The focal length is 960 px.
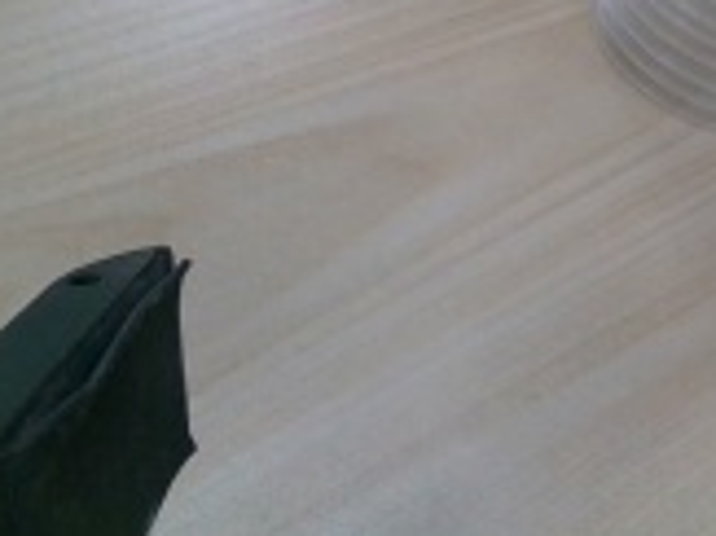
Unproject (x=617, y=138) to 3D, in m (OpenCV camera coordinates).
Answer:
(0.056, -0.028, 0.200)

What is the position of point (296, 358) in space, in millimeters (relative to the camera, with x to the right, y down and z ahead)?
(-10, 16, 168)

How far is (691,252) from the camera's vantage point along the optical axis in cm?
18.4

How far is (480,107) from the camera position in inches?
7.96

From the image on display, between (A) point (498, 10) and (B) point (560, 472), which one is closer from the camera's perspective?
(B) point (560, 472)

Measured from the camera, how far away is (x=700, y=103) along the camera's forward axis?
198mm

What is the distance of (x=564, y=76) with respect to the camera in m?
0.209

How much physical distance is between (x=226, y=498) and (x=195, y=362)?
25 millimetres

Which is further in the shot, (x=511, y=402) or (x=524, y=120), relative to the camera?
(x=524, y=120)

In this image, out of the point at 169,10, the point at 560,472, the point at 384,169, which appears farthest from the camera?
the point at 169,10

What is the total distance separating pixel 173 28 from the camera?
0.210m

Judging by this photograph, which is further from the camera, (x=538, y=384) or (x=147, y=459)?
(x=538, y=384)

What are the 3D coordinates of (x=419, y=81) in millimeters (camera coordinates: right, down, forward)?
(14, -41, 206)

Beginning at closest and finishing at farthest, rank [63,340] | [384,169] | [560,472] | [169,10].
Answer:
[63,340] < [560,472] < [384,169] < [169,10]

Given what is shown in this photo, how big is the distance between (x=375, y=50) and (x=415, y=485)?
0.099 meters

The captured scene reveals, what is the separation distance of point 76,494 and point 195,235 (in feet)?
0.349

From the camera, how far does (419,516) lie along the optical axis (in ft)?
0.504

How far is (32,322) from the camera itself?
8.4cm

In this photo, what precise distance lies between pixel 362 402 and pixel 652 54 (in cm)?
9.8

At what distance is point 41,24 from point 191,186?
5.5 centimetres

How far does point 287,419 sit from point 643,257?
0.249 ft

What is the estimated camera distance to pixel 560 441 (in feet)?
0.529

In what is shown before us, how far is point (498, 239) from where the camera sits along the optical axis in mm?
183
